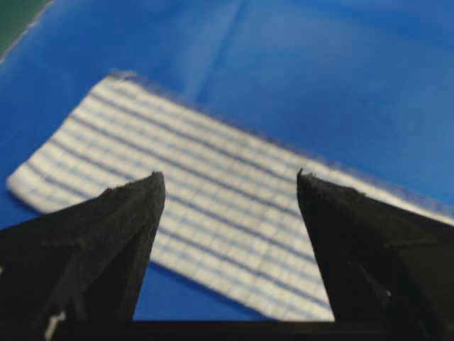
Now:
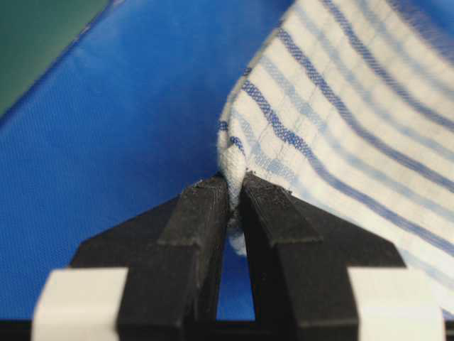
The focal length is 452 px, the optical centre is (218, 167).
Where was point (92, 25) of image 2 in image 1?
out of view
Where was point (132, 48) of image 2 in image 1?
out of view
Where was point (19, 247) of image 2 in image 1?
out of view
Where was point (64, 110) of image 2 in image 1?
out of view
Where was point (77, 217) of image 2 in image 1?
out of view
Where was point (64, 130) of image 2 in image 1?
out of view
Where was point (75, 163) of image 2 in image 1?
out of view
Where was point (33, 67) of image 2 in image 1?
out of view
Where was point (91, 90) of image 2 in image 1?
out of view
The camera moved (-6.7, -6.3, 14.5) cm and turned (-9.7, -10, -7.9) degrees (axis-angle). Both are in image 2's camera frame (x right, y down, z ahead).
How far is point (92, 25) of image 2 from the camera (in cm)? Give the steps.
Match in image 1: out of view, so can't triangulate
Estimated depth ≈ 23.8 cm
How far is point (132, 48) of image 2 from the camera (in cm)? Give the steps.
Match in image 1: out of view, so can't triangulate
Estimated depth ≈ 23.3 cm
